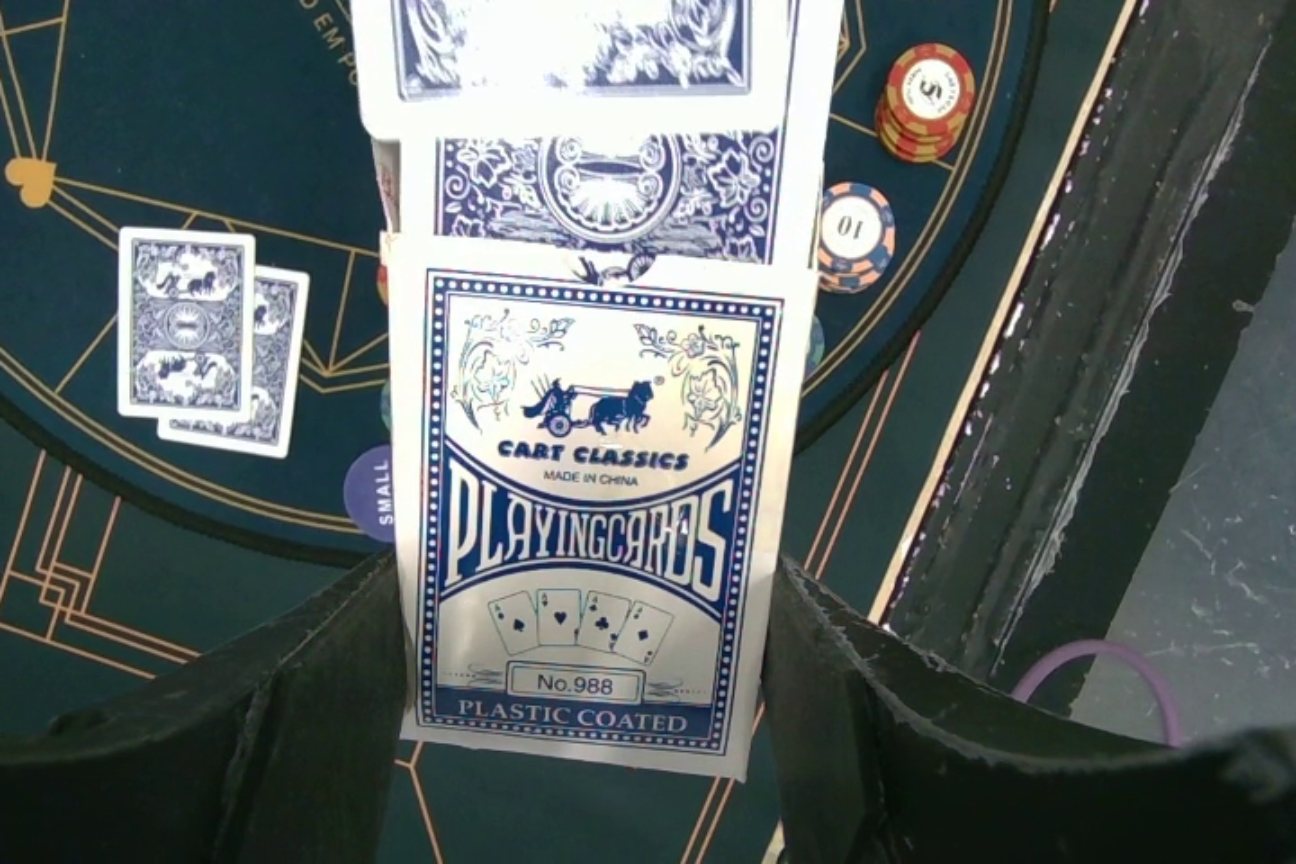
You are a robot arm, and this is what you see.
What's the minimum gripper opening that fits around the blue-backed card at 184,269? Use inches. 2.5 in
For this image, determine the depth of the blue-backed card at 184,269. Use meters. 0.358 m
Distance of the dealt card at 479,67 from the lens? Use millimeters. 112 mm
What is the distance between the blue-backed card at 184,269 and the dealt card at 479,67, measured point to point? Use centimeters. 30.9 cm
